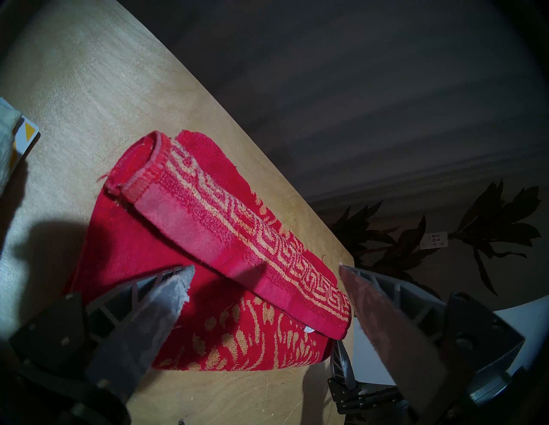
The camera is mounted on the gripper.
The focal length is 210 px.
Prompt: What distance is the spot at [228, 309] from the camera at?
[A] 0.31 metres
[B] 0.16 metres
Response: B

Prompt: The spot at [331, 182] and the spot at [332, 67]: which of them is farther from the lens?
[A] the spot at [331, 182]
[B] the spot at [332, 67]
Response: A

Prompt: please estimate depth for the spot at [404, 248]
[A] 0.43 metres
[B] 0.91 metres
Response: B

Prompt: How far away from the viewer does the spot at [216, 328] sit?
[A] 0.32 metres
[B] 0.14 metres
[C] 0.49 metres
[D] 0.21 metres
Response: B

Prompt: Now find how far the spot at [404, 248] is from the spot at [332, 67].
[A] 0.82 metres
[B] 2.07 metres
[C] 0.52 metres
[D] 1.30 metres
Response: A

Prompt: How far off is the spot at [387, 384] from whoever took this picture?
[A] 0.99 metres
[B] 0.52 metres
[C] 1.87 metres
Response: B

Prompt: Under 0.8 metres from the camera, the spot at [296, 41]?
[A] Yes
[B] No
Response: A

